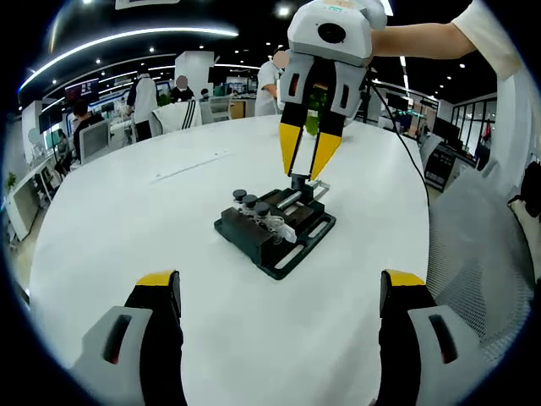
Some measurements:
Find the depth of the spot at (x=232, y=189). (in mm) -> 371
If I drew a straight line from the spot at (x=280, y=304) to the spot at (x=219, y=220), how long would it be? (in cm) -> 16
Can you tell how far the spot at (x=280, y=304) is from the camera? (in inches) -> 7
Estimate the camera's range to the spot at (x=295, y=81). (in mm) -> 152
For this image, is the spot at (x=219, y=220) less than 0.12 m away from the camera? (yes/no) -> No.
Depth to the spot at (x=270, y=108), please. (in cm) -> 149
